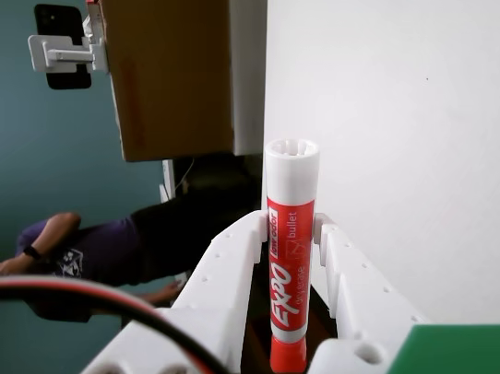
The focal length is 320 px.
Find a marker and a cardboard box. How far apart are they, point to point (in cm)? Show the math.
Marker: at (291, 160), depth ≈ 12.2 cm
Cardboard box: at (164, 5), depth ≈ 61.7 cm
Offset in the image plane ≈ 41.1 cm
Depth offset = 61.7 - 12.2 = 49.5 cm
Total distance = sqrt(offset in the image plane^2 + depth offset^2) = sqrt(41.1^2 + 49.5^2) = 64.3 cm
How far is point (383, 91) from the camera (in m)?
0.271
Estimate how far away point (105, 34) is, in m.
0.595
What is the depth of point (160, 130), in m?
0.709
